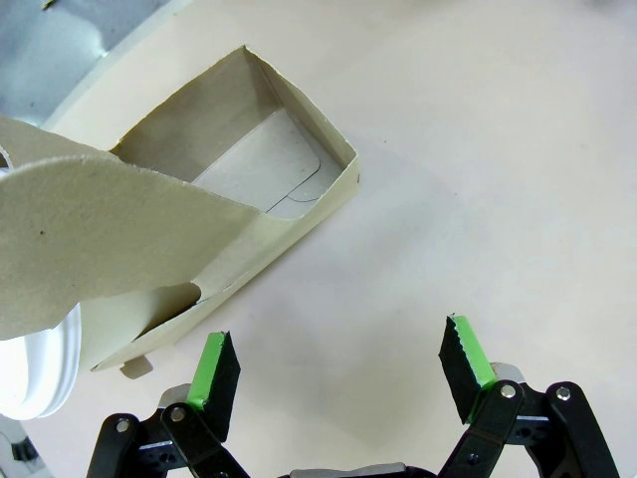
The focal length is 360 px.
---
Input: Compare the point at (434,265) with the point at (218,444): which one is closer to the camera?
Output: point at (218,444)
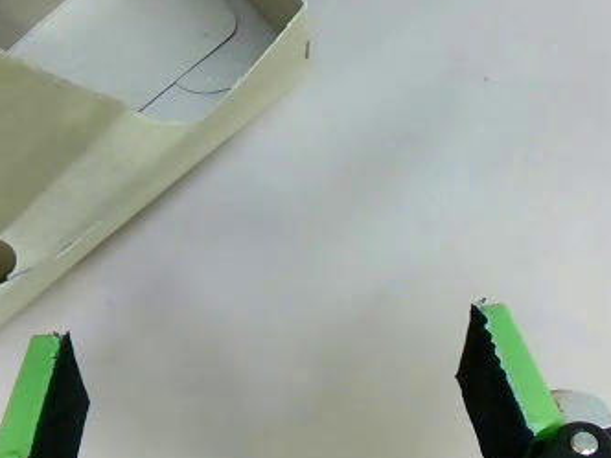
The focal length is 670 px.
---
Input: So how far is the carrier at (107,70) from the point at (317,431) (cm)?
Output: 15.7
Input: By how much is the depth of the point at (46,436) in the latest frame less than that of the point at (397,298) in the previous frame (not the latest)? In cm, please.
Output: 12.7
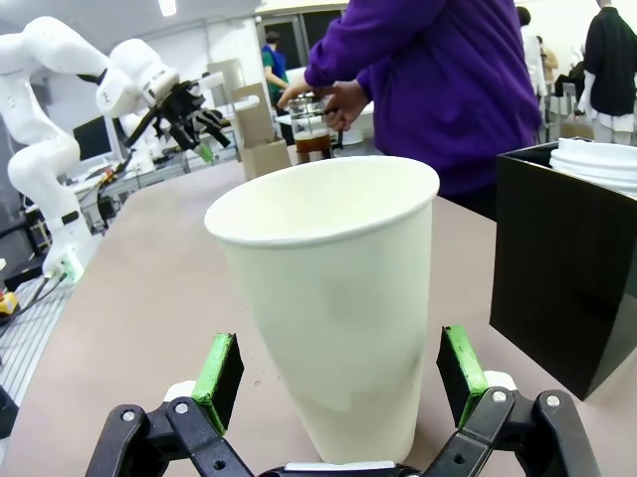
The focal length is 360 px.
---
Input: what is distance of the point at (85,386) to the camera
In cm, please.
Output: 28.5
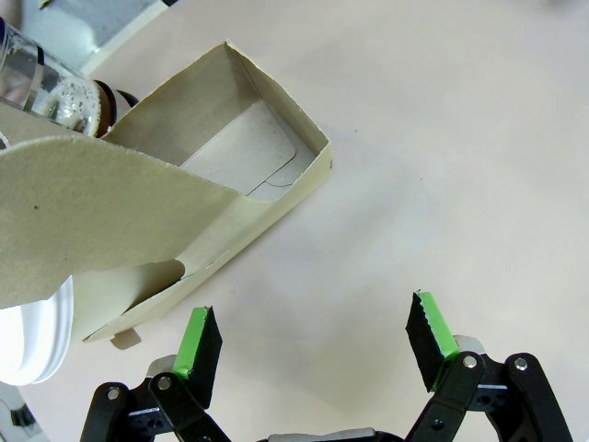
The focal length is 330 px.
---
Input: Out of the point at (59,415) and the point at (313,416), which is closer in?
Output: point at (313,416)
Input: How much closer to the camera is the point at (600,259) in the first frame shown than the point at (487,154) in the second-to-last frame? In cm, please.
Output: 34.6
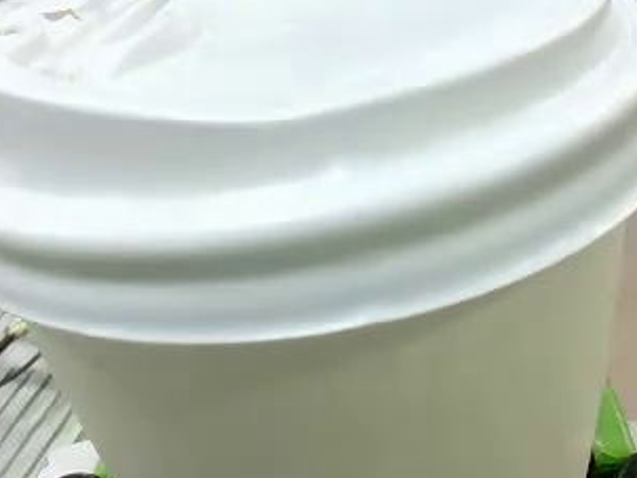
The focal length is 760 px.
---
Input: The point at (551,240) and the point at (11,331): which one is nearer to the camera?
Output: point at (551,240)
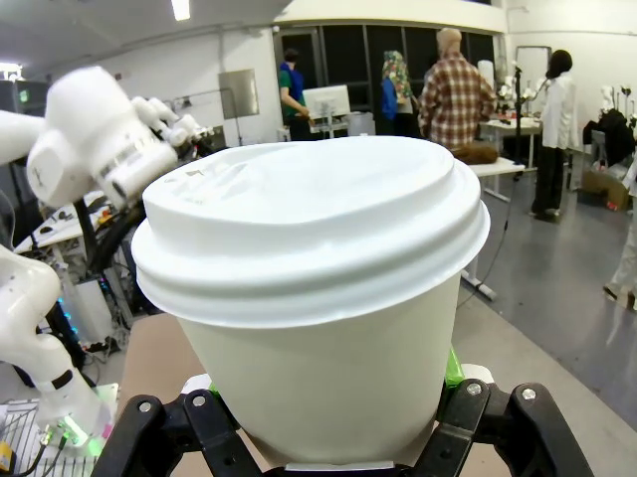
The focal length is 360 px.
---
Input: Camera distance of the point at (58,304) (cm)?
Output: 176.2
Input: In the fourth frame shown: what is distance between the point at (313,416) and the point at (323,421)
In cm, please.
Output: 0.9
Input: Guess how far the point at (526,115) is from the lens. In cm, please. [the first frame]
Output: 22.4
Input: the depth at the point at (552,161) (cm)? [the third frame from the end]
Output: 21.3
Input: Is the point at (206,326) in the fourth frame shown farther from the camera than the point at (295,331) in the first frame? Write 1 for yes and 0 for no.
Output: 0
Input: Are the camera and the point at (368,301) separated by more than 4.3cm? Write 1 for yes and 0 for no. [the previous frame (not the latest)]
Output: 1
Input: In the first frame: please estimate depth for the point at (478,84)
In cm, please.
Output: 23.0
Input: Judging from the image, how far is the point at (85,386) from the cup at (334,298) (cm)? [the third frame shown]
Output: 31.5
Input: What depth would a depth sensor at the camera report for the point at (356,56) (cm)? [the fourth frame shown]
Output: 24.1
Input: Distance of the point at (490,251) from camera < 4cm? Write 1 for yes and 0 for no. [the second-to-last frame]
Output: 0
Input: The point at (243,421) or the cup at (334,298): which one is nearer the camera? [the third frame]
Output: cup at (334,298)
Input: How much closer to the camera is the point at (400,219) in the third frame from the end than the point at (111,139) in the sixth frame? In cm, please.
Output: 10.3
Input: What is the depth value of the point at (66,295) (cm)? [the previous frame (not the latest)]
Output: 6.4
